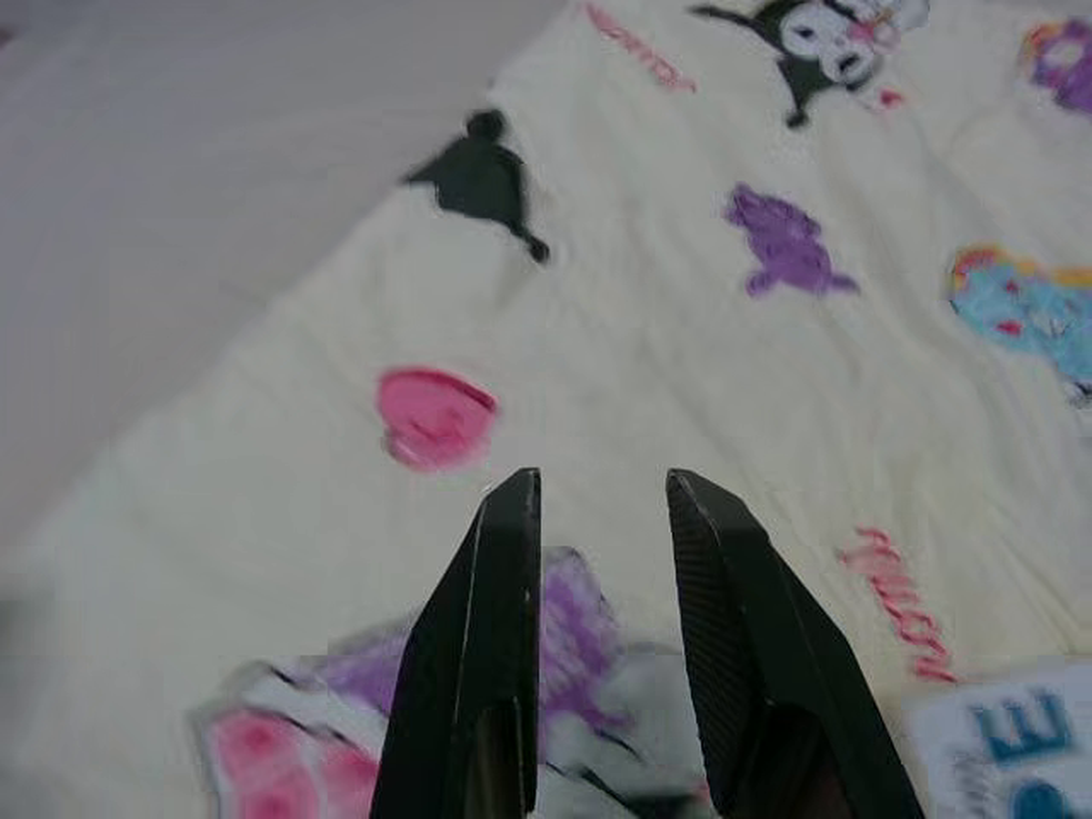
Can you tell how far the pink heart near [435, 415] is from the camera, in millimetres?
around 370 millimetres
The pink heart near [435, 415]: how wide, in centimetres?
around 5.8 centimetres
